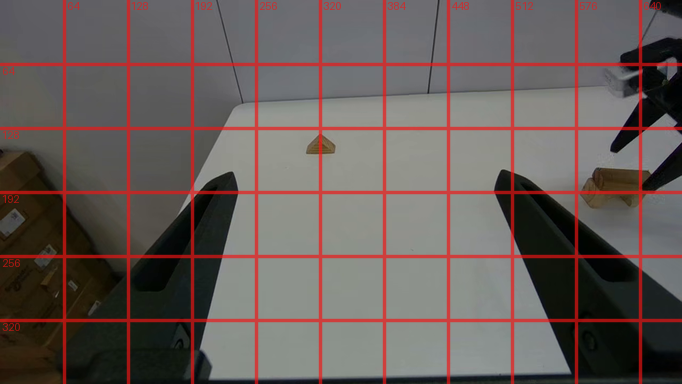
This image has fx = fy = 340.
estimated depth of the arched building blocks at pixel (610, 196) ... 435 millimeters.
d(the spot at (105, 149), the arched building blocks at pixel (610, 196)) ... 1020 millimeters.
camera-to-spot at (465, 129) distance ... 618 millimeters.
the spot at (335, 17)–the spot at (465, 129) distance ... 317 millimeters.
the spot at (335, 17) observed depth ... 634 millimeters.
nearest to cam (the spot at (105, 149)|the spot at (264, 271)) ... The spot at (264, 271).
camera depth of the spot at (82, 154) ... 863 millimeters.
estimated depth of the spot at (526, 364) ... 306 millimeters.
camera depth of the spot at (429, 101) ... 706 millimeters.
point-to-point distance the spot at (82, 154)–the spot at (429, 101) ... 859 millimeters.
